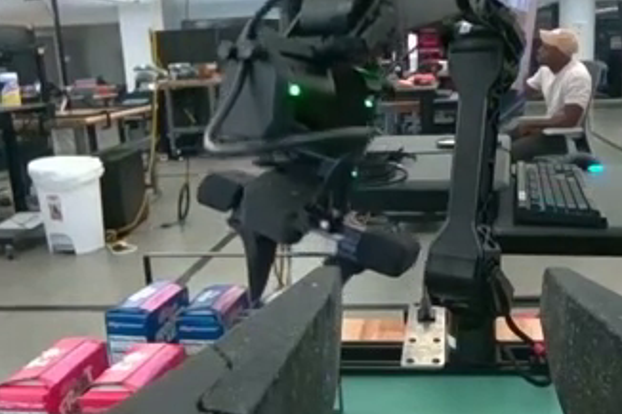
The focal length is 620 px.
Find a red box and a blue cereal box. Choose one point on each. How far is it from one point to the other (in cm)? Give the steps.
Red box: pixel (149, 359), depth ≈ 43.7 cm
Blue cereal box: pixel (142, 321), depth ≈ 52.2 cm
Gap across the image ≈ 4.0 cm
Depth gap = 52.2 − 43.7 = 8.5 cm
Total distance = √(gap across the image² + depth gap²) = √(4.0² + 8.5²) = 9.4 cm
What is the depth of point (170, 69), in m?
5.36
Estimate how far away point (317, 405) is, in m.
0.09
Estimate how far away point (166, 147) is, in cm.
580.4
